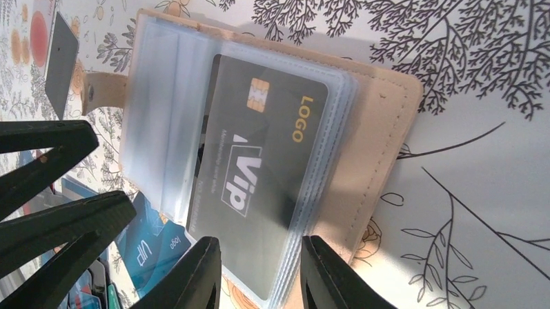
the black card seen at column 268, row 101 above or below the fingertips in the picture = above
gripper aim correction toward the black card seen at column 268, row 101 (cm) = 0.1 right, 4.1 up
